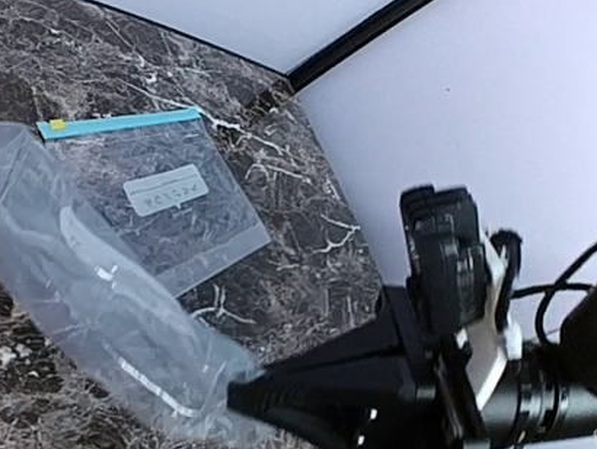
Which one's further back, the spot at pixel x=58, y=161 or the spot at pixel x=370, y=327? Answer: the spot at pixel x=58, y=161
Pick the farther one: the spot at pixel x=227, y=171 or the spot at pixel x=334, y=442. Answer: the spot at pixel x=227, y=171
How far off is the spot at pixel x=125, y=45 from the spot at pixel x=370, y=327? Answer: 444 millimetres
